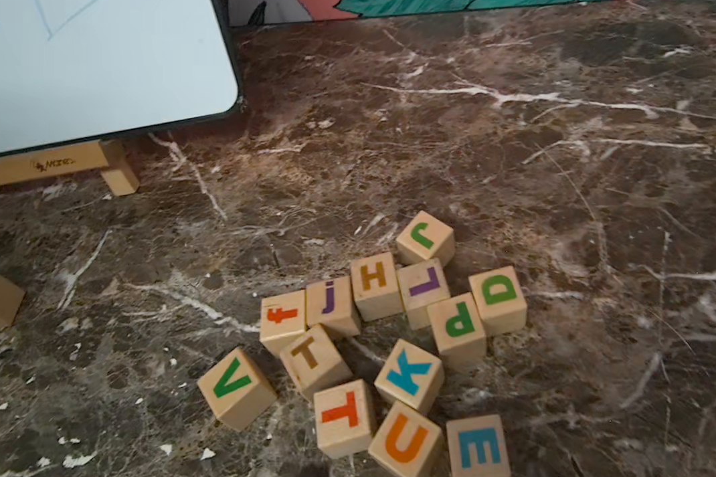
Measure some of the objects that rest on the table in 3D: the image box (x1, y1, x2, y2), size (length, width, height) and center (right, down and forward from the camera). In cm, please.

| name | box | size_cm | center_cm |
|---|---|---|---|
| wooden letter block | [197, 348, 277, 431] | [3.2, 3.1, 3.1] | [-7.1, 8.8, 29.9] |
| wooden letter block | [428, 294, 486, 369] | [3.2, 2.9, 3.1] | [6.3, 5.7, 28.2] |
| wooden letter block | [469, 266, 527, 337] | [2.9, 2.9, 3.1] | [9.1, 4.1, 28.6] |
| wooden letter block | [306, 275, 361, 337] | [3.2, 2.9, 3.1] | [-1.4, 4.6, 31.2] |
| wooden letter block | [351, 252, 404, 322] | [3.0, 2.9, 3.1] | [1.4, 3.3, 31.3] |
| wooden letter block | [395, 211, 454, 264] | [3.3, 3.1, 3.0] | [4.9, 0.8, 32.1] |

